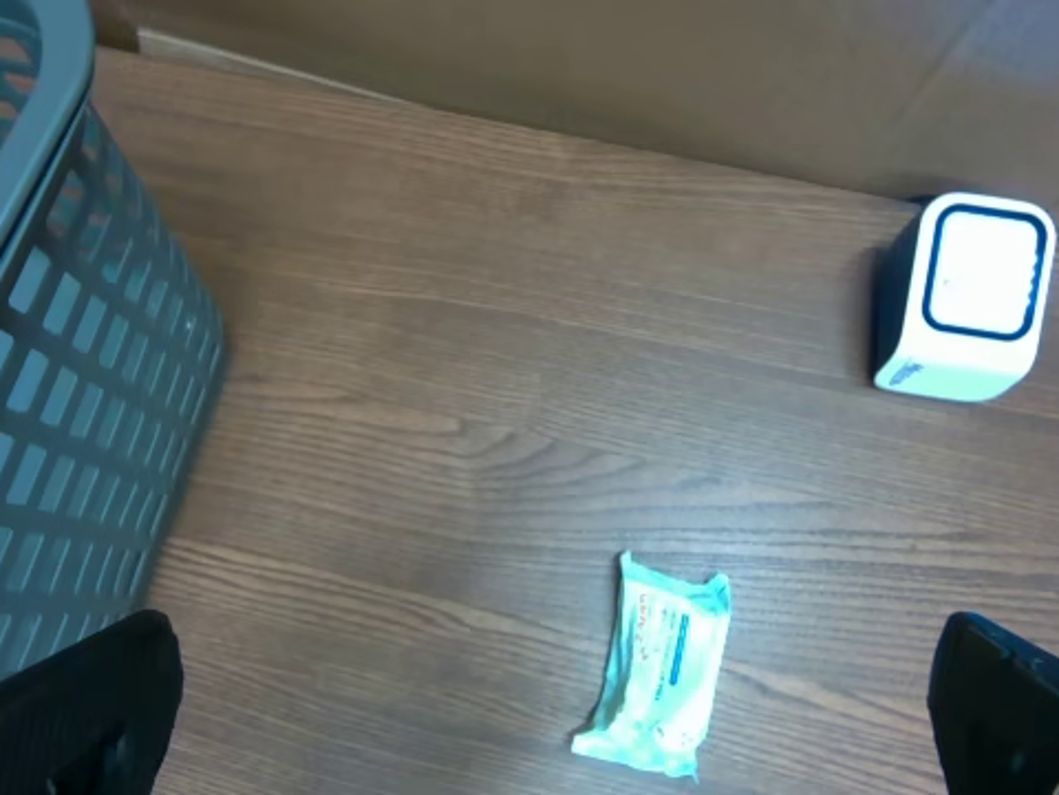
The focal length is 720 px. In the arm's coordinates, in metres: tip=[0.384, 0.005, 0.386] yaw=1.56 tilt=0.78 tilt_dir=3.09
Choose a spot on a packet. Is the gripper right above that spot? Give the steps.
Packet: at (645, 732)
Where the gripper would land: (516, 642)
Gap right in the image: about 0.079 m
Gap up in the image: about -0.051 m
Image right, in the arm's axes = (cos(yaw), sin(yaw)) = (cos(1.56), sin(1.56)) = (0.011, 1.000)
Image up, in the arm's axes = (-sin(yaw), cos(yaw)) = (-1.000, 0.011)
Move = gap right * image right + gap up * image up = 0.079 * (0.011, 1.000) + (-0.051) * (-1.000, 0.011) = (0.052, 0.078) m
New position = tip + move = (0.384, 0.005) + (0.052, 0.078) = (0.436, 0.083) m
Length of the move = sqrt(0.052^2 + 0.078^2) = 0.094 m
Lined up (within 0.02 m)? 0.094 >= 0.02, so no
